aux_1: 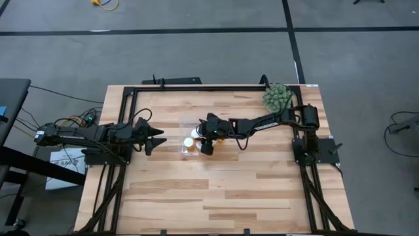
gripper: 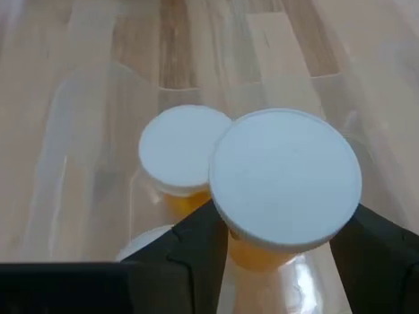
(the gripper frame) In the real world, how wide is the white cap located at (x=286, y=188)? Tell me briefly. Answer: The white cap located at (x=286, y=188) has a width of 4.5 centimeters.
